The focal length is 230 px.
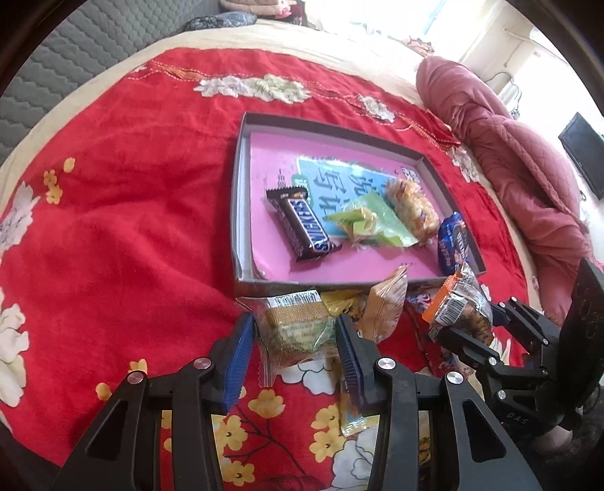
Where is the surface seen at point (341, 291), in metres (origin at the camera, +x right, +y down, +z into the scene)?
(0.033, 0.024, 0.172)

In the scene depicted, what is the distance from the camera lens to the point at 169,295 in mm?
140

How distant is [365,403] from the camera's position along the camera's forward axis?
6.5cm

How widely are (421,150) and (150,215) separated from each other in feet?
1.53

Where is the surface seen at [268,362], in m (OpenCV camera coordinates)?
(-0.015, 0.056, 0.116)

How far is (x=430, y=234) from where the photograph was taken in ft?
0.77

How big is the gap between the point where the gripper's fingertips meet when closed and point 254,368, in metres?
0.05

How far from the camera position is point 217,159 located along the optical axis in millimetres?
222

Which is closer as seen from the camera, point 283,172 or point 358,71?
point 283,172

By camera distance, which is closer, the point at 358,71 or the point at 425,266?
the point at 425,266

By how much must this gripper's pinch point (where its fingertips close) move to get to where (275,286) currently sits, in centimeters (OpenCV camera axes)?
(-1.4, -1.7, 2.1)

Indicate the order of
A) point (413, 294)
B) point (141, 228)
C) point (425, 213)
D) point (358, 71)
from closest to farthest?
point (141, 228)
point (413, 294)
point (425, 213)
point (358, 71)

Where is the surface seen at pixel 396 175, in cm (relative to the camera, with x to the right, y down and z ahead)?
(15.0, -12.6, 31.4)

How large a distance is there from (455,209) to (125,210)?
1.352ft

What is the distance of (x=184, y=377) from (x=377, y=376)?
7.0 centimetres

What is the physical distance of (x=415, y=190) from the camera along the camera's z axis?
254 millimetres

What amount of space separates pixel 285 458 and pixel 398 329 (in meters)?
0.15

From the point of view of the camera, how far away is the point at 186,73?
308 millimetres

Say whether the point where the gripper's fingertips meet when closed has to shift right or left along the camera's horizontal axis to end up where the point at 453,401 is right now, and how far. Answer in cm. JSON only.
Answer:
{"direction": "right", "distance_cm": 5.0}

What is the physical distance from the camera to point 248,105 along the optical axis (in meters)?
0.30

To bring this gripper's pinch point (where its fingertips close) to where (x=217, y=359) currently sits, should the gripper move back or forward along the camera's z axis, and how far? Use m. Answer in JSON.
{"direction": "back", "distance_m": 0.049}

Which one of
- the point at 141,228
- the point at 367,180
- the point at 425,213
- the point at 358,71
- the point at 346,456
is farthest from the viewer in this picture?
the point at 358,71

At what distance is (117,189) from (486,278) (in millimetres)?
490

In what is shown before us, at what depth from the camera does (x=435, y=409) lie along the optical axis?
0.197ft

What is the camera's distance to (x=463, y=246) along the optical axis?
230mm

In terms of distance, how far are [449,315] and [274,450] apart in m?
0.15
